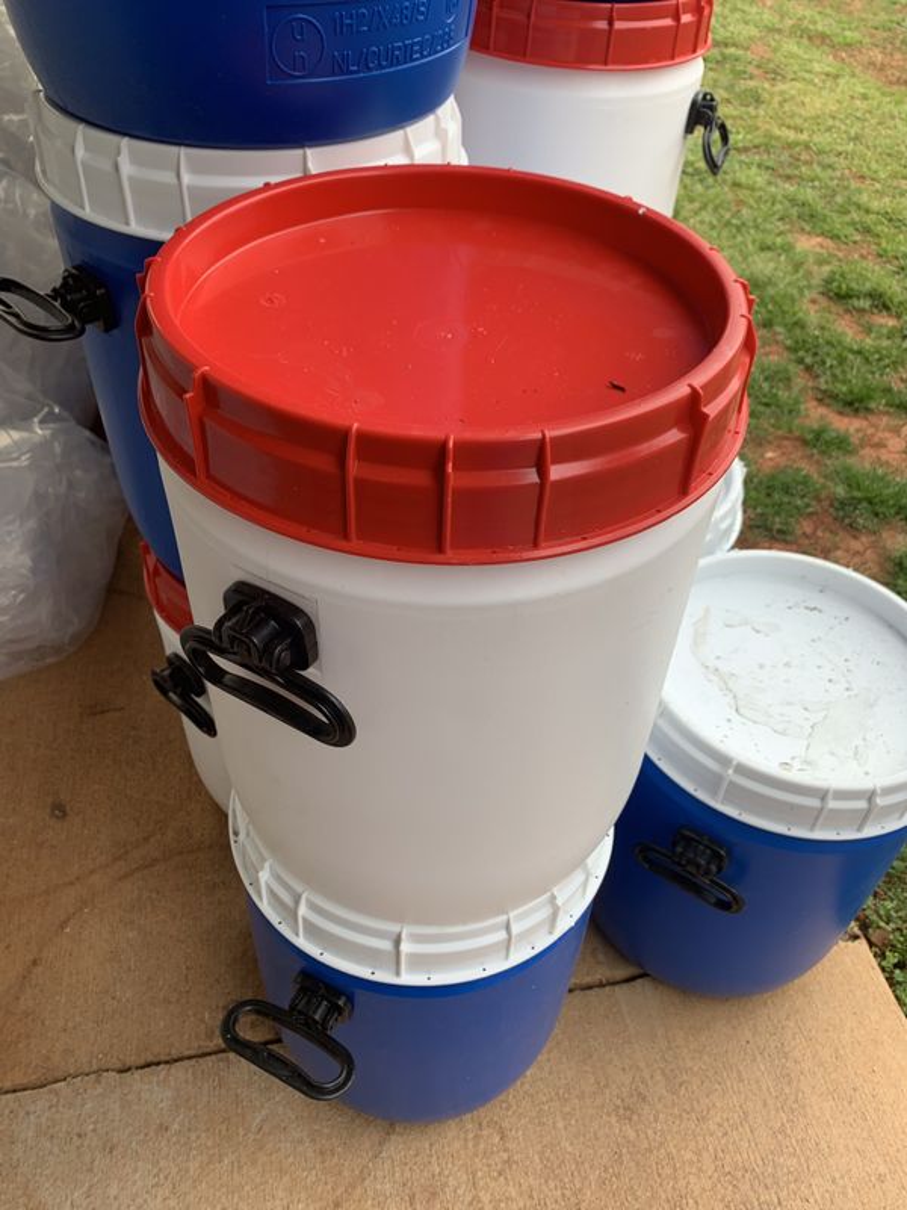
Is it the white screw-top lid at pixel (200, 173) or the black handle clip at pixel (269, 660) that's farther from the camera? white screw-top lid
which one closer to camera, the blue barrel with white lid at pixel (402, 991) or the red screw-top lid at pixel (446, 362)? red screw-top lid
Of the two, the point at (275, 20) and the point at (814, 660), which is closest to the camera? point at (275, 20)
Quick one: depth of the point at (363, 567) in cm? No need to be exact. 90
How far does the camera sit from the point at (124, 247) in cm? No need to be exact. 123
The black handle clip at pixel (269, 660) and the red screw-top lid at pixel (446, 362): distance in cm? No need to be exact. 24
